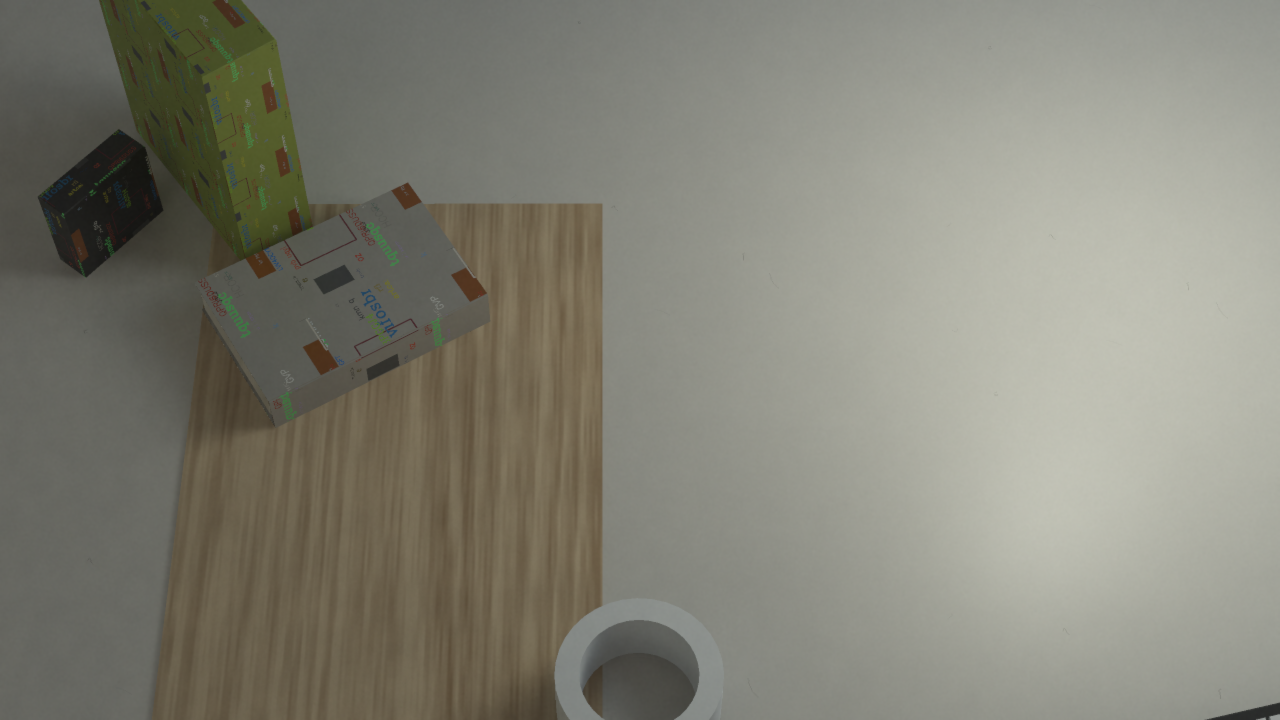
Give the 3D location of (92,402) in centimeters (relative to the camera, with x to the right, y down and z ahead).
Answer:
(-38.8, 3.0, 153.1)

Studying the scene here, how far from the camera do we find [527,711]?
1401 mm

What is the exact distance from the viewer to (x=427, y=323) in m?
1.529

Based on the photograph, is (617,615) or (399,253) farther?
(399,253)

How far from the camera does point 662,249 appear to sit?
1610 mm

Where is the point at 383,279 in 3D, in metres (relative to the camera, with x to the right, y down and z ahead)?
(-0.184, -0.058, 1.549)

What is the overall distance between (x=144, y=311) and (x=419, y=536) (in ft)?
0.924

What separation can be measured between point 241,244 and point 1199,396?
2.288 ft

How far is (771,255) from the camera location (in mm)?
1608

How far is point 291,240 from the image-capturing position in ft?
5.142

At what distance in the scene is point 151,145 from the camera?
5.406 feet

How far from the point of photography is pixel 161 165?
1650 millimetres

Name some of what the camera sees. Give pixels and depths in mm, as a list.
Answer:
- box [101,203]: 1556 mm

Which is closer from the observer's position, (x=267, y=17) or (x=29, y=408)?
(x=29, y=408)

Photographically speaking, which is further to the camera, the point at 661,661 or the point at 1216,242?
the point at 1216,242

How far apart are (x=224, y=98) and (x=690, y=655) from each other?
1.578 ft

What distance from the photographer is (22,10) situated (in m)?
1.736

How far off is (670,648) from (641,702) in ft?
0.132
